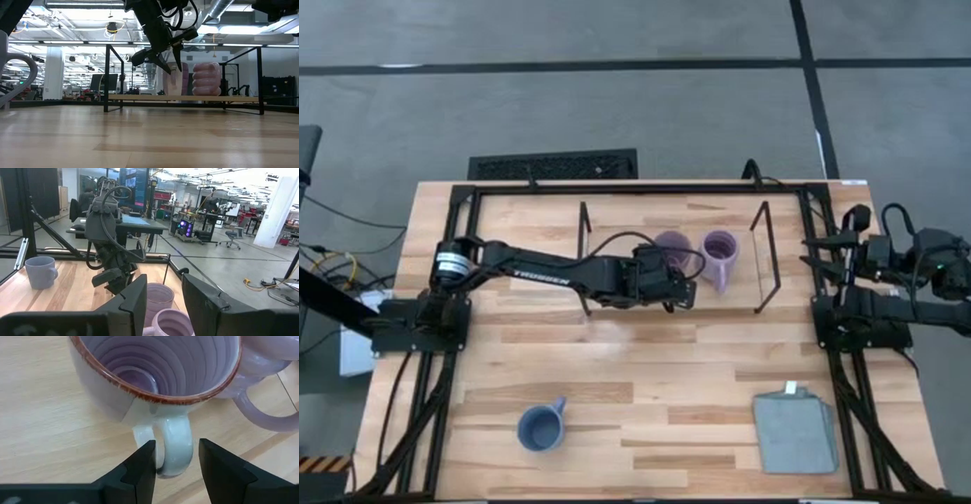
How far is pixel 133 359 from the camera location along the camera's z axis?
154mm

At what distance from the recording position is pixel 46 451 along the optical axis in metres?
0.151

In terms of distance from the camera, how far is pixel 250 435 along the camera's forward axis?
0.212 m

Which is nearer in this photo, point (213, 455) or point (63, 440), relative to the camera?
point (213, 455)

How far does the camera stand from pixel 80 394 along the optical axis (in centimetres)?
17.0

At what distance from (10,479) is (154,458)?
0.117m

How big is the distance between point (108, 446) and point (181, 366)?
9.2 centimetres

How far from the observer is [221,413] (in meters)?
0.210

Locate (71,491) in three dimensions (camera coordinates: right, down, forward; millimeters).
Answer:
(-15, 14, 37)

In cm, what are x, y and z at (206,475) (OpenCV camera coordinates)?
(2.9, 2.8, 9.2)

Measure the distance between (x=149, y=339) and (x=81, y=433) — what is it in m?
0.096

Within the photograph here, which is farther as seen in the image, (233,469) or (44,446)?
(44,446)

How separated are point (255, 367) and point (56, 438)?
17.1 centimetres

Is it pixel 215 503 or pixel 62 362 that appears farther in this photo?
pixel 62 362

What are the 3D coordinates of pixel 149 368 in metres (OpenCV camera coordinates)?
(0.000, -0.045, 0.158)

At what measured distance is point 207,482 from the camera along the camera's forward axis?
3.61 inches

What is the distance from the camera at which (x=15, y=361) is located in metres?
0.161

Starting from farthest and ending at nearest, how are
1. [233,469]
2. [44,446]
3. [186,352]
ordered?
[44,446] → [186,352] → [233,469]

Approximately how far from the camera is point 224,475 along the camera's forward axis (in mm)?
72

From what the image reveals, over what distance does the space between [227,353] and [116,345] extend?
80 millimetres

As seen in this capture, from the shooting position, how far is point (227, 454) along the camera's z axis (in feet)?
0.265

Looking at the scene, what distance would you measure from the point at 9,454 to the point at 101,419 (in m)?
0.072

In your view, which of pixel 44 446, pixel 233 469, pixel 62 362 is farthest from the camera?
pixel 62 362
